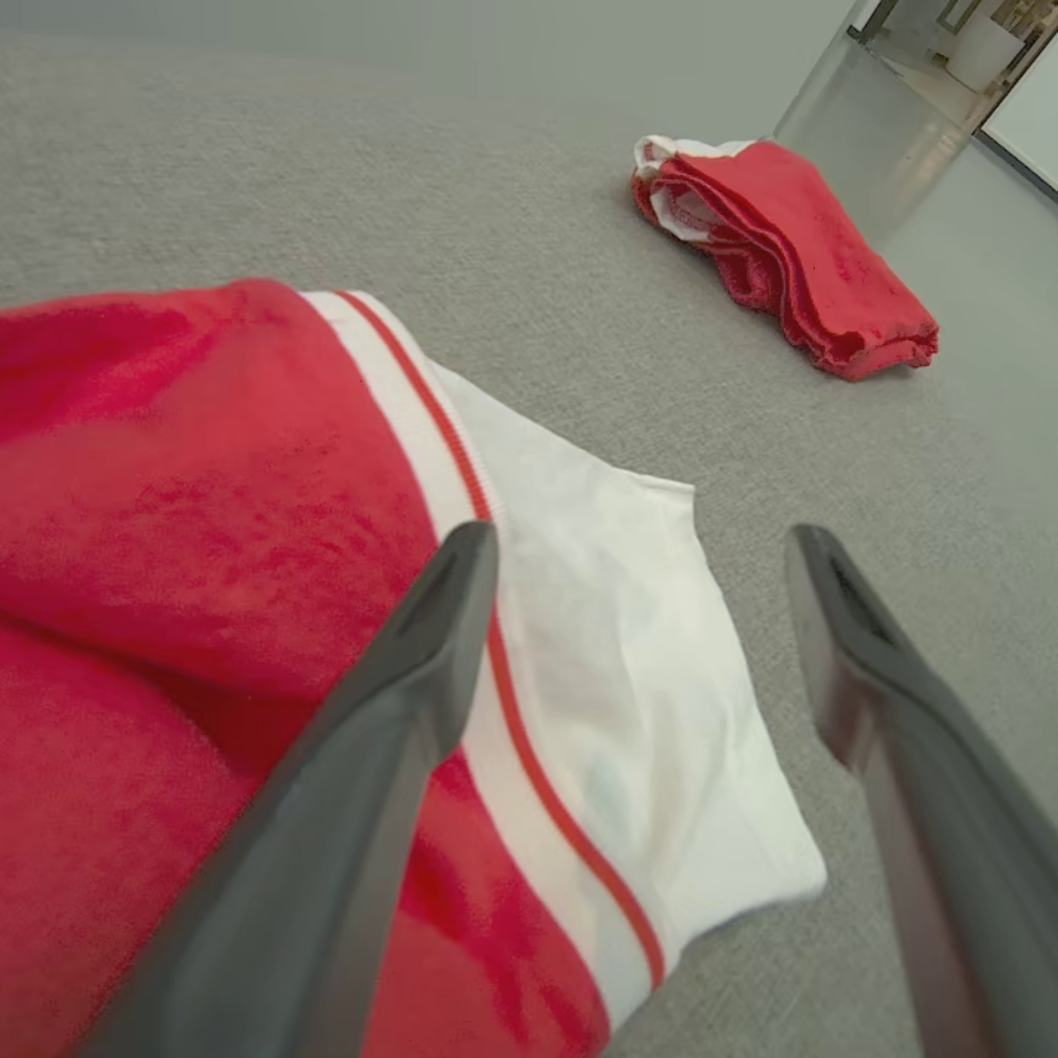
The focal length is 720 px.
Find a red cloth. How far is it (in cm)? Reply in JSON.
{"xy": [803, 271], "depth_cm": 32.9}
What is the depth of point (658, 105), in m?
0.900
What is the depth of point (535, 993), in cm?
10.7
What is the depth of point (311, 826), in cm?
6.4
